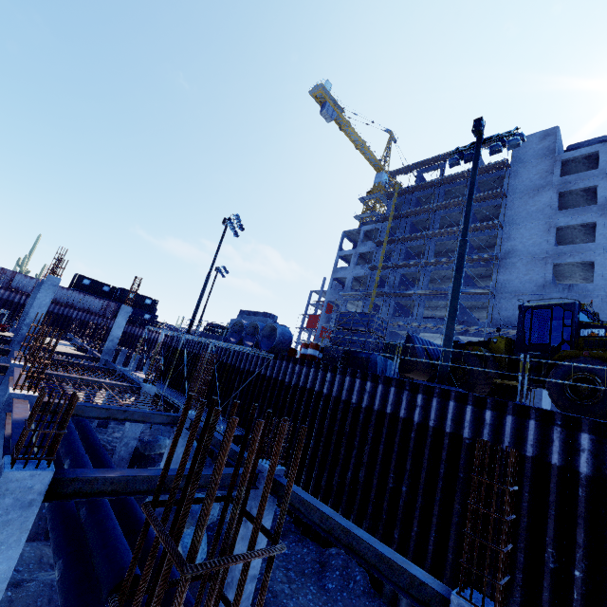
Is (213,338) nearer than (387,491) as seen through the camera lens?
No

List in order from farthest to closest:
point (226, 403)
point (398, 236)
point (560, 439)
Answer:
point (398, 236), point (226, 403), point (560, 439)

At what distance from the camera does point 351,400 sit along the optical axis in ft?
39.0

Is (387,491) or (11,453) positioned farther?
(387,491)

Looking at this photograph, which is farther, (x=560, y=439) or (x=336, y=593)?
(x=336, y=593)

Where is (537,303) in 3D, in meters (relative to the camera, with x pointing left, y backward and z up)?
(-9.12, -11.84, -0.02)

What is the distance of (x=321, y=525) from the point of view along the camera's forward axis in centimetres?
639

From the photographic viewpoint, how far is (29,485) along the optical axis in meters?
4.53

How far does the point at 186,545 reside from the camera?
9242mm

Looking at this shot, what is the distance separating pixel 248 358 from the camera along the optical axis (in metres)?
17.6

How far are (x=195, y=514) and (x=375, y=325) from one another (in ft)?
32.1

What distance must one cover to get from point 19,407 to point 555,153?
4647 cm

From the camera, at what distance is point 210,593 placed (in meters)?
1.23

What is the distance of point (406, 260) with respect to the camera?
4278 cm

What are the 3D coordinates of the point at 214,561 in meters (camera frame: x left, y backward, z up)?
(0.35, -1.21, -1.03)

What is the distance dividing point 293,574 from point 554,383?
1013 centimetres

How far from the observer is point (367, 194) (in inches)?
2653

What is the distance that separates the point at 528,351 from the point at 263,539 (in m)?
11.1

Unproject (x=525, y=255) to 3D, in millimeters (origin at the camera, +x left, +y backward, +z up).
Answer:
(-22843, -31172, 4919)

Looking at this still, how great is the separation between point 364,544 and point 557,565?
4.85m

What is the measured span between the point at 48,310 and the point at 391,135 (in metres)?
72.4

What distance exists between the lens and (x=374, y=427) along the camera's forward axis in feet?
35.3

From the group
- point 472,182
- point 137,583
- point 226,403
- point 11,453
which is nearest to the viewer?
point 11,453
